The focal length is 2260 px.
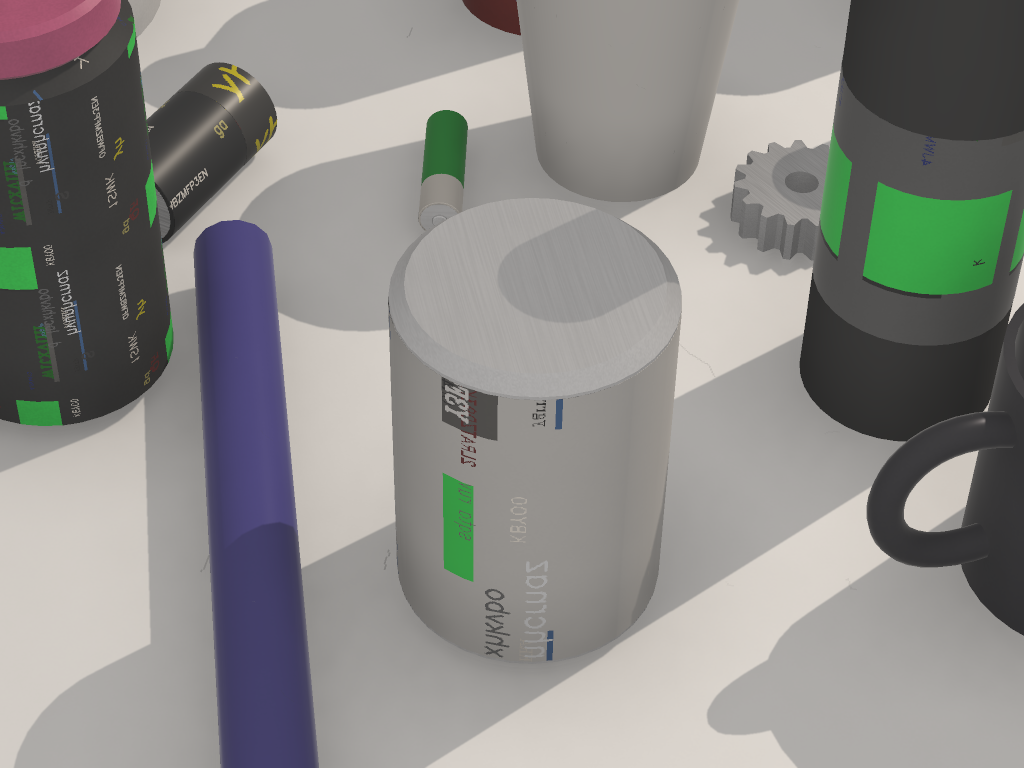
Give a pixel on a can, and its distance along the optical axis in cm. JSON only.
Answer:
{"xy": [531, 426], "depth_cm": 55.0}

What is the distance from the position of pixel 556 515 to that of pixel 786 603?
3.76 inches

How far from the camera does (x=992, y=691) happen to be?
61.5cm

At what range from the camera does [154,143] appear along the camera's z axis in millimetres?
728

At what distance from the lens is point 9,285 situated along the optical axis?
635 millimetres

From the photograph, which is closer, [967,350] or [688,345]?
[967,350]

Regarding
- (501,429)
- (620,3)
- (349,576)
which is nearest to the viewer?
(501,429)

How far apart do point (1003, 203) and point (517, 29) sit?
257 millimetres

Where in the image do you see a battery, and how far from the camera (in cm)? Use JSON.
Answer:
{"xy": [443, 168], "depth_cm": 75.0}

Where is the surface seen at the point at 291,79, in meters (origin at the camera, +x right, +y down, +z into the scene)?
(-0.079, -0.109, 0.808)

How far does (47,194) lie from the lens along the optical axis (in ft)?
2.015

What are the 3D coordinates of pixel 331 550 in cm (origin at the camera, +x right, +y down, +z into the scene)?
(-5.2, 4.8, 64.8)

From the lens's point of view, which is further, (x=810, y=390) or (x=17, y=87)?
(x=810, y=390)

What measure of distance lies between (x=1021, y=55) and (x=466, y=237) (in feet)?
0.497

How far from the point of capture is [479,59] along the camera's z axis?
81.8cm

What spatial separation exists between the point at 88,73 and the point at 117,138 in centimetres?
2.6

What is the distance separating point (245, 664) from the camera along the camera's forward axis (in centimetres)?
58.7

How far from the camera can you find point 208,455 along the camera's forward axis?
25.52 inches

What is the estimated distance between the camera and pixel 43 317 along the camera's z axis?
25.34 inches
